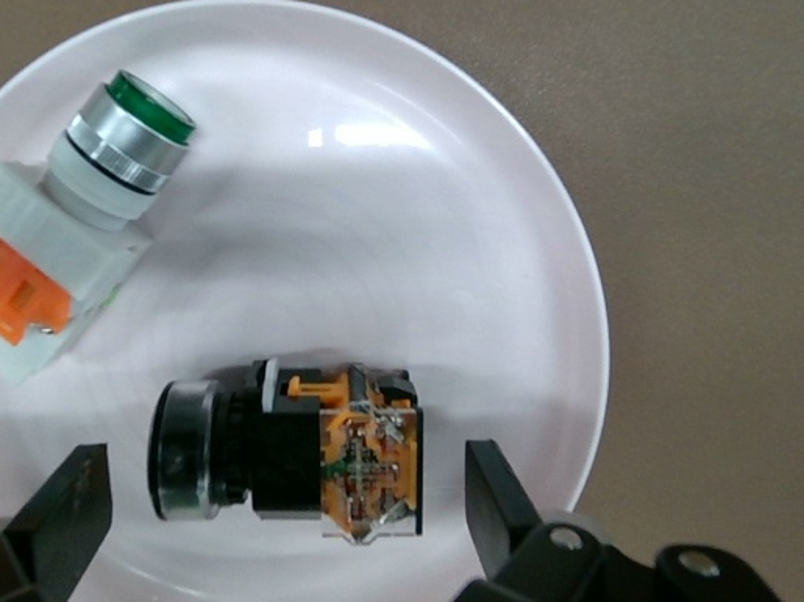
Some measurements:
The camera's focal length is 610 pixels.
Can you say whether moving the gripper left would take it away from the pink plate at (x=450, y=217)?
yep
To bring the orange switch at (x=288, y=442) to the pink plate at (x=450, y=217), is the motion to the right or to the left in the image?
right
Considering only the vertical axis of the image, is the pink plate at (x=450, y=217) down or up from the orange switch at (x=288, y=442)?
up
